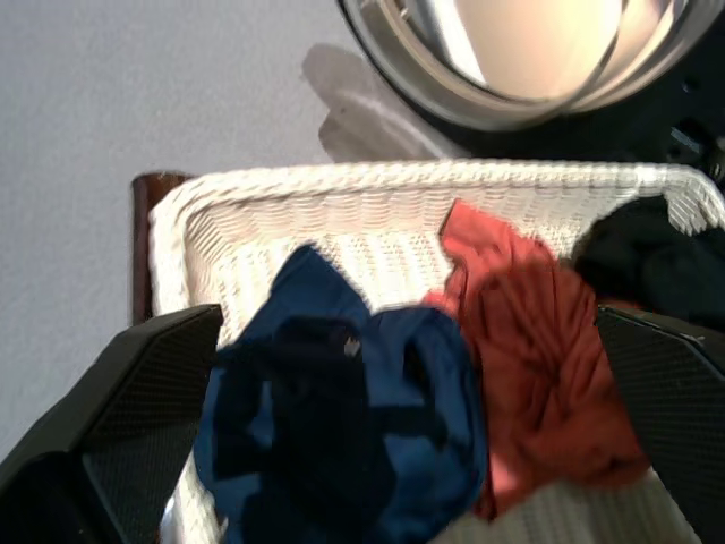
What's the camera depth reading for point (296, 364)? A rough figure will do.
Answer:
~225 millimetres
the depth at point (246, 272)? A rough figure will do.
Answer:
~285 millimetres
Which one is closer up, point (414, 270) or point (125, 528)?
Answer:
point (125, 528)
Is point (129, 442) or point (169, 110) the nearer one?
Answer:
point (129, 442)
